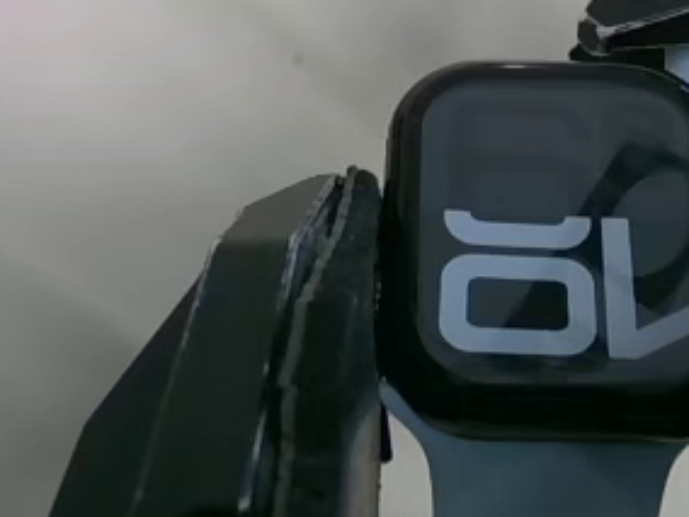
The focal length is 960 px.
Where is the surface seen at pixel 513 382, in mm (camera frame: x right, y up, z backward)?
(14, -10, -82)

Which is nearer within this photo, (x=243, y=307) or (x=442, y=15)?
(x=243, y=307)

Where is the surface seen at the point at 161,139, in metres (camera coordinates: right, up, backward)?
(-0.026, 0.017, -0.139)

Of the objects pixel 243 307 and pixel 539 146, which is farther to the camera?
pixel 539 146

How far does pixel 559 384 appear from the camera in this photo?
8.2cm

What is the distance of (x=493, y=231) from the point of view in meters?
0.09

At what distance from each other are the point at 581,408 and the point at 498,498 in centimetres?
1.2

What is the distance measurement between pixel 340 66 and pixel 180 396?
0.357 feet

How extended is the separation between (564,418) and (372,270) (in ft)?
0.07

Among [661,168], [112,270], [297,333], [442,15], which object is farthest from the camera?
[442,15]

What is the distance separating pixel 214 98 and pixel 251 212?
2.56 inches

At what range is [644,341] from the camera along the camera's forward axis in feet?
0.27

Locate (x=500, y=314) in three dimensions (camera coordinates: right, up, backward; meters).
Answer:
(0.014, -0.005, -0.085)

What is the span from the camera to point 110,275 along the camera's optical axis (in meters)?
0.13

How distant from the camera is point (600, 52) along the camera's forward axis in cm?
10.4

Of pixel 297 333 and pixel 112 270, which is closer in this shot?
pixel 297 333

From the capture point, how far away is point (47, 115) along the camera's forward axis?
0.426ft

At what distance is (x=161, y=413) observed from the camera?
64 mm

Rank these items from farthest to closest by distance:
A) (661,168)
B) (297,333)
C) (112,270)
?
(112,270), (661,168), (297,333)

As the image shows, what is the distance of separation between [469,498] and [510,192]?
28 mm

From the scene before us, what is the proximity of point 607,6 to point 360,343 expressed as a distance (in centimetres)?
5.4

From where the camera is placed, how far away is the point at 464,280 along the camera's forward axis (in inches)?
3.42

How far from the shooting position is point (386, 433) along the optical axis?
0.11 metres
